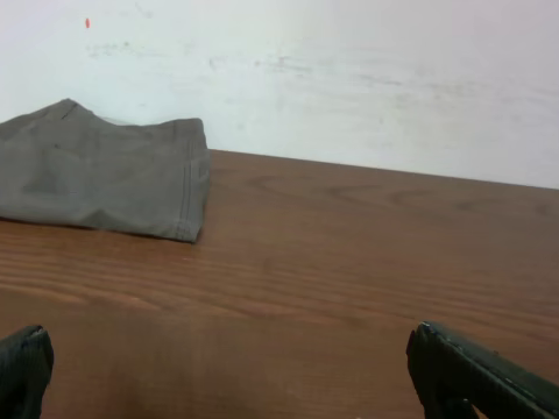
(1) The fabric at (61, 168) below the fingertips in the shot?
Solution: no
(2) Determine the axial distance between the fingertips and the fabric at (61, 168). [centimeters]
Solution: 33.6 centimeters
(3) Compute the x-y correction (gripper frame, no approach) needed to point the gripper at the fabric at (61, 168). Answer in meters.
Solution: 0.194 meters left; 0.074 meters down
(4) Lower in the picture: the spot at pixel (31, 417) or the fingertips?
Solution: the spot at pixel (31, 417)
